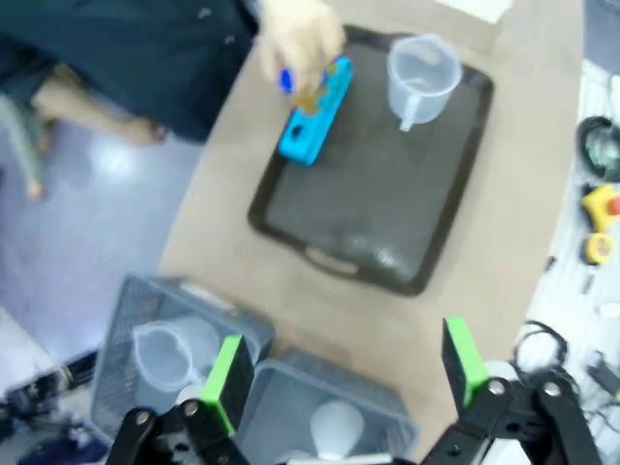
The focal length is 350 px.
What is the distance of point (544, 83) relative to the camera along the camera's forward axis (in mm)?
494

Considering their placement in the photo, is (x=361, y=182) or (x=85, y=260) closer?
(x=361, y=182)

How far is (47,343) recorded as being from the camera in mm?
1676

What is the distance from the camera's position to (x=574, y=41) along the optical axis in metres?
0.482

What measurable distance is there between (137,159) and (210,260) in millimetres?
1358

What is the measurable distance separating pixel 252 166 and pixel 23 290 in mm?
2179

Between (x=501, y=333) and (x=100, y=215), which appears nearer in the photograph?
(x=501, y=333)

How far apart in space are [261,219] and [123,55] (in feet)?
1.202

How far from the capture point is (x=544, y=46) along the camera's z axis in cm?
49.4

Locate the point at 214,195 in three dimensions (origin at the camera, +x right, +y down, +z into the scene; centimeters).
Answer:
(-16.2, -7.1, 56.6)

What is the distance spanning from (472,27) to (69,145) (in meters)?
2.124

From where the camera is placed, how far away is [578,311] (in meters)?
0.582

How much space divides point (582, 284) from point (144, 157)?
1.824 m

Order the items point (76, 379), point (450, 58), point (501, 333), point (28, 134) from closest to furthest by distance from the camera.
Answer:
point (450, 58) → point (501, 333) → point (76, 379) → point (28, 134)

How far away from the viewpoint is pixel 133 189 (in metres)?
1.609

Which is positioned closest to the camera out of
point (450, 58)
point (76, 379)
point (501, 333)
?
point (450, 58)

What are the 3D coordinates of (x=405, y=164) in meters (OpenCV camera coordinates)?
(0.143, -0.113, 0.519)

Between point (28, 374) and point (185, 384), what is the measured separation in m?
2.225

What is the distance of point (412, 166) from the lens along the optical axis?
0.518 m

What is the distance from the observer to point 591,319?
1.886 feet

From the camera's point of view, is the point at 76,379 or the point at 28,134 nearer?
the point at 76,379

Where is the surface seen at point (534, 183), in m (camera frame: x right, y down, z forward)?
(0.364, -0.089, 0.492)

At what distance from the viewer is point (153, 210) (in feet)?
5.194
